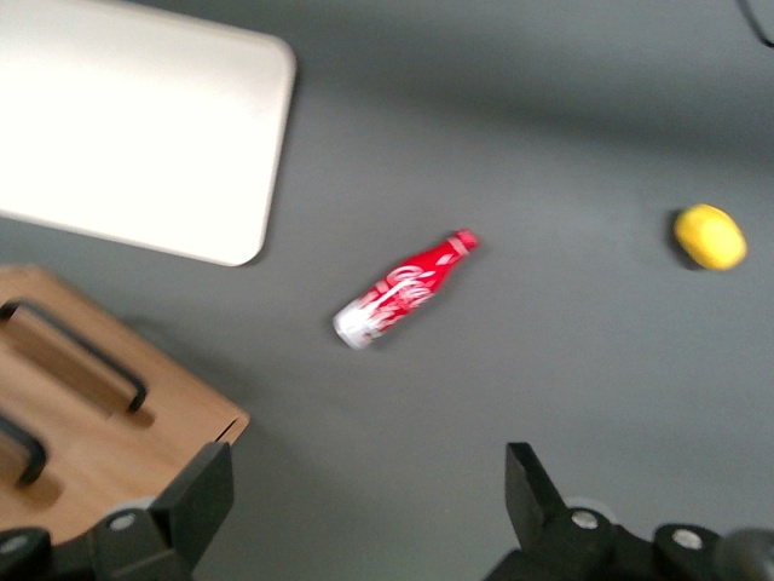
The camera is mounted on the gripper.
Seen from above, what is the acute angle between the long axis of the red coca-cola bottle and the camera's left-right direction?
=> about 38 deg
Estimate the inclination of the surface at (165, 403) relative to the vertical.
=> about 3 deg
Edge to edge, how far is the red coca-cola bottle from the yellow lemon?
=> about 220 millimetres
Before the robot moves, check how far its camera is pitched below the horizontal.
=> about 80 deg
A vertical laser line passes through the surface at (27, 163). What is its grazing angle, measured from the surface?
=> about 90 deg
